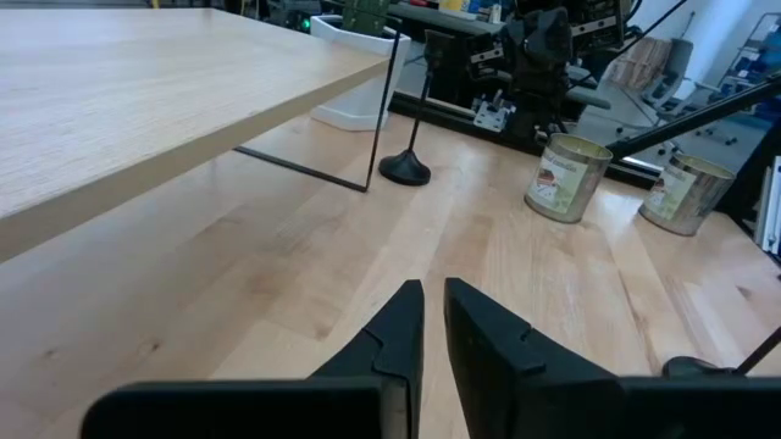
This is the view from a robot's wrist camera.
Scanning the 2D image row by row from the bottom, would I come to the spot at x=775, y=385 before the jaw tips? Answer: yes
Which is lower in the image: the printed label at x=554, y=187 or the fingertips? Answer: the fingertips
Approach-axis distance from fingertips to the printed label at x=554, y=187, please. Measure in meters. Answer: 0.366 m
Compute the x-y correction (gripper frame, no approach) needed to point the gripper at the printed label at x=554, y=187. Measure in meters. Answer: 0.183 m to the right / 0.065 m down
